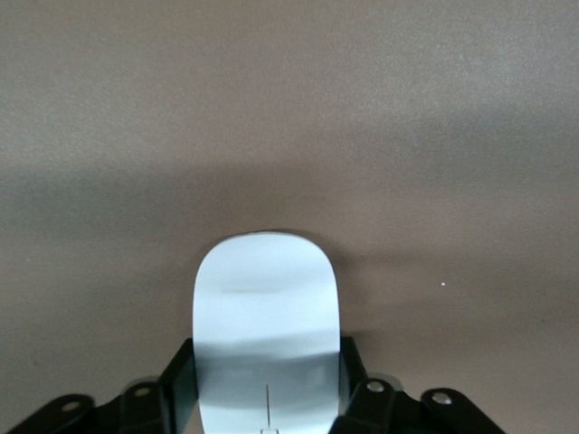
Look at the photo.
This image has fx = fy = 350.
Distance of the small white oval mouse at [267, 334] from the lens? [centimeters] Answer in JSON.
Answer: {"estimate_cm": 14.0}
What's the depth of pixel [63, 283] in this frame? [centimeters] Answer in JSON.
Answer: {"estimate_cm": 14.9}
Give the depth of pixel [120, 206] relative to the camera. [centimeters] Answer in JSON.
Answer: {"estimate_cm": 14.2}
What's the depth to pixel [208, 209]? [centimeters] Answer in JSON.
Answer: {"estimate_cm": 14.3}
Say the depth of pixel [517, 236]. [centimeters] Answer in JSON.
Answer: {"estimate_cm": 14.7}
